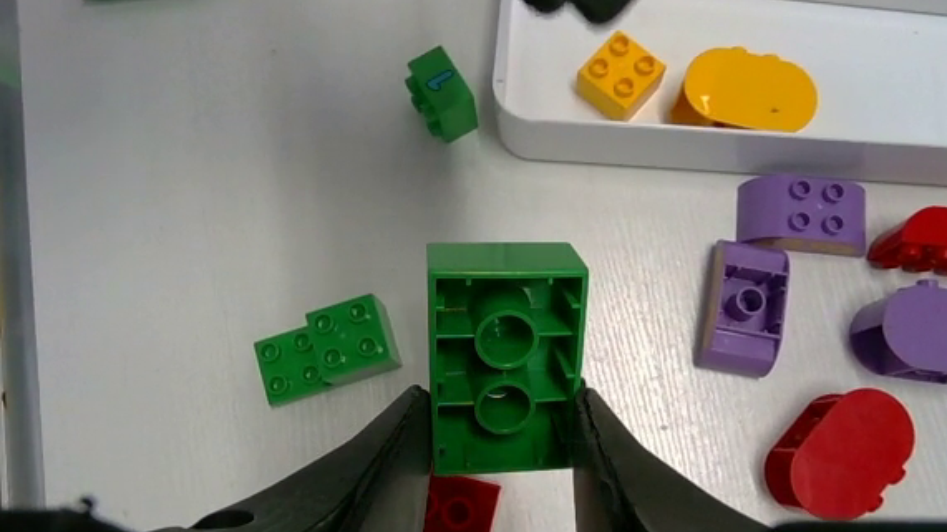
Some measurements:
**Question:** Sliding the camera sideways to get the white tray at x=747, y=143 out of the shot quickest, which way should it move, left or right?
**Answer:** left

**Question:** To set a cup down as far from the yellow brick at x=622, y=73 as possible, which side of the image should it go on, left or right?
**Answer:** left

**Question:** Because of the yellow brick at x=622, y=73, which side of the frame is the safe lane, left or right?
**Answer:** left

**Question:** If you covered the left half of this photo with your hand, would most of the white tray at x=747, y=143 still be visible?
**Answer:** yes

